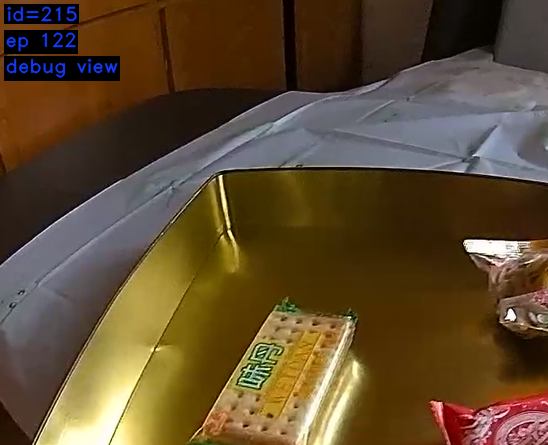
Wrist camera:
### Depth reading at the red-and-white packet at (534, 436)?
6.6 inches.

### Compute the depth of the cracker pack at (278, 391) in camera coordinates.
8.7 inches.

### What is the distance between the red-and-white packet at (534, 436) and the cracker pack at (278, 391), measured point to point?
4.7 inches.

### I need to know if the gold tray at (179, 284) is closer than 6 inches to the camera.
No.

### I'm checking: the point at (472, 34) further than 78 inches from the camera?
No.

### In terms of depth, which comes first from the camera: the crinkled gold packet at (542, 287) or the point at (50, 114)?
The crinkled gold packet at (542, 287).

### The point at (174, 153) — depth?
22.6 inches.

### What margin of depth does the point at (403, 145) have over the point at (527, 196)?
7.1 inches.

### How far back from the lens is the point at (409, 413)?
8.6 inches.

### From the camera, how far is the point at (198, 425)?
9.2 inches.

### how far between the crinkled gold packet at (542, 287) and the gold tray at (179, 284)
8.8 inches.

